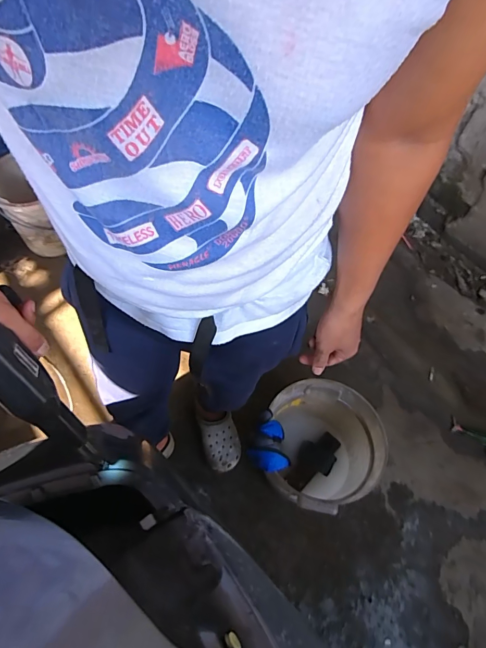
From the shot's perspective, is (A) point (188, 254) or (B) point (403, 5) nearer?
(B) point (403, 5)

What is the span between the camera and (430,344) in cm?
148.1

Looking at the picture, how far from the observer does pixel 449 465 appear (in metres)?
1.250

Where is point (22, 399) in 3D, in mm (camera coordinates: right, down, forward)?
(-221, 75, 362)

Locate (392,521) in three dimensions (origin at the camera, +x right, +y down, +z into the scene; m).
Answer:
(0.444, 0.595, 1.165)

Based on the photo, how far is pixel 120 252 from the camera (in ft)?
1.067

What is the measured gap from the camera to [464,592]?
107.3cm

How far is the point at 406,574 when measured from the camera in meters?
1.079

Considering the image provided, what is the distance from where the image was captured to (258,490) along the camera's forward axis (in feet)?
3.969

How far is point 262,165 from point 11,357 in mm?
282

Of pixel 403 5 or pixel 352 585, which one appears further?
pixel 352 585

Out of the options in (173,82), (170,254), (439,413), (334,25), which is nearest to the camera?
(334,25)

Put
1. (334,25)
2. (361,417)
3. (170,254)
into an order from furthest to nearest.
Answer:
1. (361,417)
2. (170,254)
3. (334,25)

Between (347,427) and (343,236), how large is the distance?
82.0 cm

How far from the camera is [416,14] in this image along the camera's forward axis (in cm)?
19.6

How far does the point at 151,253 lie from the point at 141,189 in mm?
66

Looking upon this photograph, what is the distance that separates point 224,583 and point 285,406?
32.28 inches

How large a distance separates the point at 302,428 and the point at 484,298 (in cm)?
102.0

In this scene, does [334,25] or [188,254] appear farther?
[188,254]

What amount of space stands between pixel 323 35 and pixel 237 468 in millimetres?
1197

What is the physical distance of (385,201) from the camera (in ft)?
1.363

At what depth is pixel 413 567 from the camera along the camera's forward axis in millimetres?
1089

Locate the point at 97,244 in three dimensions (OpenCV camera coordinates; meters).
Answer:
(-0.129, -0.070, 0.326)
